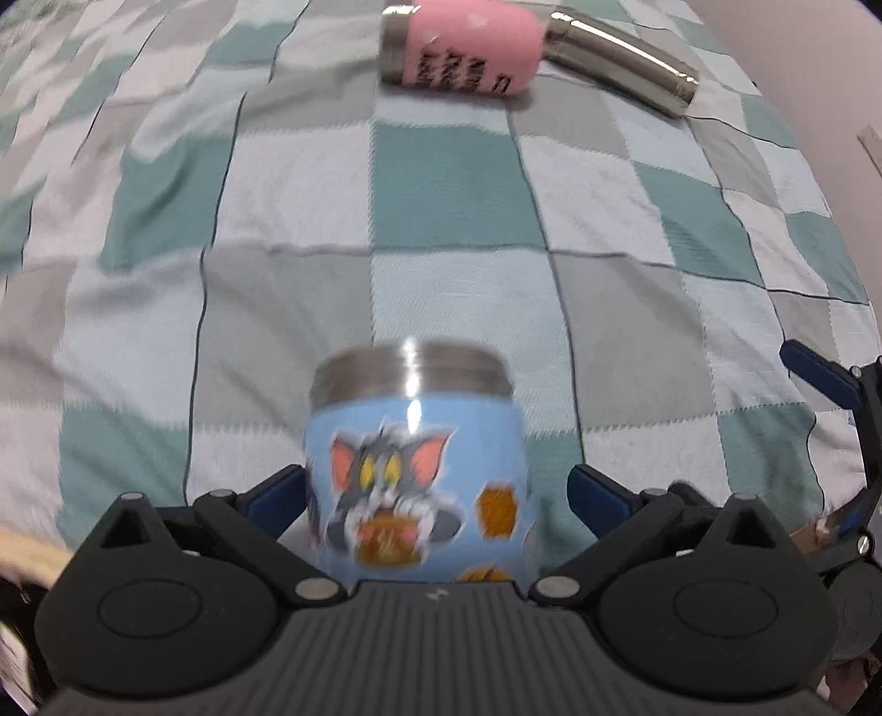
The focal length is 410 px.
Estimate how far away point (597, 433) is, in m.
0.197
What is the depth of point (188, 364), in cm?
18.1
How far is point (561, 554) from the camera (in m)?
0.176
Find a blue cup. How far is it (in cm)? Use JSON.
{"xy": [419, 468], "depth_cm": 10.4}
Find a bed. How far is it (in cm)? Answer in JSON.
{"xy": [452, 232], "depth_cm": 22.0}
